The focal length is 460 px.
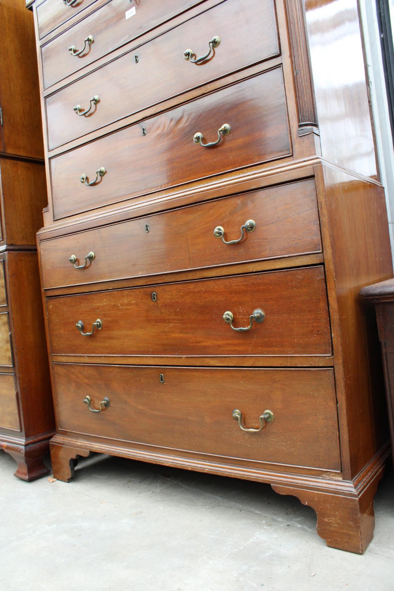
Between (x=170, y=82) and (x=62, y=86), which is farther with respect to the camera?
(x=62, y=86)

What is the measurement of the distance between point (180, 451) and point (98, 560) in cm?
37

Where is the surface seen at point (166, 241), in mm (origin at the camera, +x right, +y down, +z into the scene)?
(-94, -166, 1406)

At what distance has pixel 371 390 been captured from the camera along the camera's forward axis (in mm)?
1273

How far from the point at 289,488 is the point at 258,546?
0.16m

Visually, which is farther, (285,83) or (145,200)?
(145,200)

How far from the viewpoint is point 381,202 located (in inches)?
60.8

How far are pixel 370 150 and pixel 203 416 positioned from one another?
1042mm

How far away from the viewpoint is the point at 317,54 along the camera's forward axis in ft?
4.07

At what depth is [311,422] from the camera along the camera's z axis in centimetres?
116

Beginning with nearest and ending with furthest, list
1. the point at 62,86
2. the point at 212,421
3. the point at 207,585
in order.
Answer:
the point at 207,585, the point at 212,421, the point at 62,86

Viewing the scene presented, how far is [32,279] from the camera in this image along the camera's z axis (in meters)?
1.96

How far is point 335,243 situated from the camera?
1123 mm

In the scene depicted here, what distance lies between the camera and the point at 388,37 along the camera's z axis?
1791 mm

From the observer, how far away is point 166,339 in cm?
143

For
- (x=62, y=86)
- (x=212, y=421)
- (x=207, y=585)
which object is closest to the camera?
(x=207, y=585)

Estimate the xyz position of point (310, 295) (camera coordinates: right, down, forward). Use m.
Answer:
(0.28, 0.00, 1.13)

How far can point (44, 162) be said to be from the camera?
2102mm

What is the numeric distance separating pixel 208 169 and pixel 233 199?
0.49ft

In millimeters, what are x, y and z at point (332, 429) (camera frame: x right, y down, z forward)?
(333, 328, 1126)

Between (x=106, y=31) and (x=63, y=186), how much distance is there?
56cm

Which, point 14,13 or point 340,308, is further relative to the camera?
point 14,13

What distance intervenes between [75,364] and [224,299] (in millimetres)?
736
